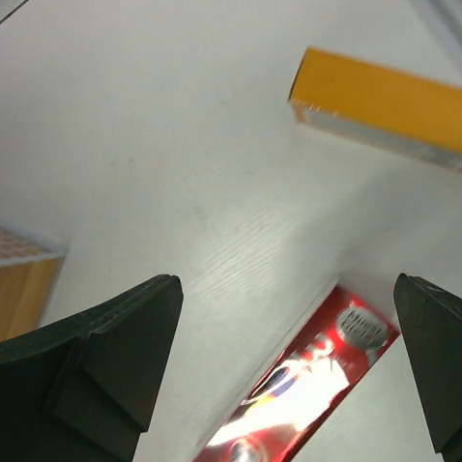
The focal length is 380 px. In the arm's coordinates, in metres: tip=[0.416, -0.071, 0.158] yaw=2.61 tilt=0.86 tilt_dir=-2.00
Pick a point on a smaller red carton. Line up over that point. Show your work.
Smaller red carton: pixel (346, 335)
Spot straight below the gripper: (306, 249)
Offset right in the image ~ 0.031 m
Offset up in the image ~ -0.056 m
Image right, in the arm's axes = (cos(yaw), sin(yaw)) = (cos(2.61), sin(2.61)) = (-0.862, 0.507)
Image up, in the arm's axes = (-sin(yaw), cos(yaw)) = (-0.507, -0.862)
Move = offset right * image right + offset up * image up = 0.031 * (-0.862, 0.507) + (-0.056) * (-0.507, -0.862) = (0.002, 0.064) m
New position = tip + move = (0.416, -0.071) + (0.002, 0.064) = (0.418, -0.007) m
Length of the move = sqrt(0.002**2 + 0.064**2) = 0.064 m
Lined up already (within 0.02 m)? 0.064 >= 0.02, so no
